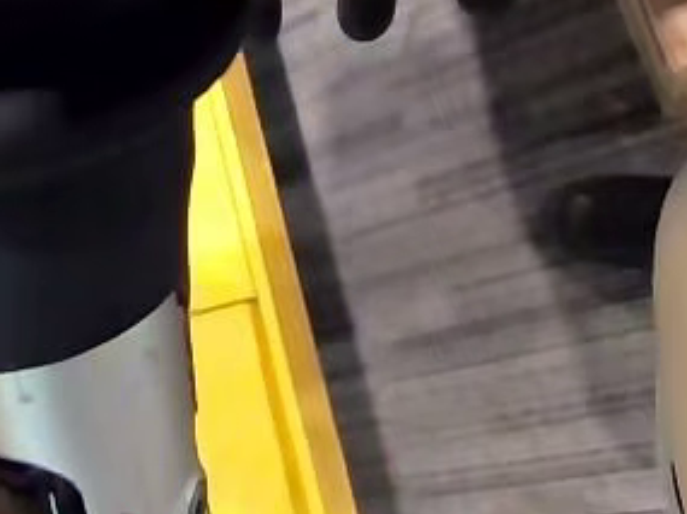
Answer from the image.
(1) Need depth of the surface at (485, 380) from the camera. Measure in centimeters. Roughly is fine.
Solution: 65cm
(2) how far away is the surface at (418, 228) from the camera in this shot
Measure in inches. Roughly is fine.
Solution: 26in
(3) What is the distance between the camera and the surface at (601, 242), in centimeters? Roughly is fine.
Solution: 61cm
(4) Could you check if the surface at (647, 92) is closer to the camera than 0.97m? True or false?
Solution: True
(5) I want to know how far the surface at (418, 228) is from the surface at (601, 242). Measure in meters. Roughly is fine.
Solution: 0.15m
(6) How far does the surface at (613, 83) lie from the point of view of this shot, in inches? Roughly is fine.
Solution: 24in
